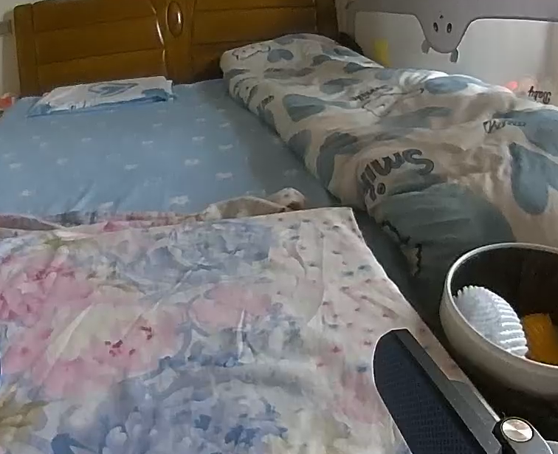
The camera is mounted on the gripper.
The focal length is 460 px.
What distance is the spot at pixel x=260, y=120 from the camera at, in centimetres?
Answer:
143.9 centimetres.
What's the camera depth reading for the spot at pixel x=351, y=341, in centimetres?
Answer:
35.1 centimetres.
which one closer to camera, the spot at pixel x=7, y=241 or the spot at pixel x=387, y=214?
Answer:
The spot at pixel x=7, y=241.
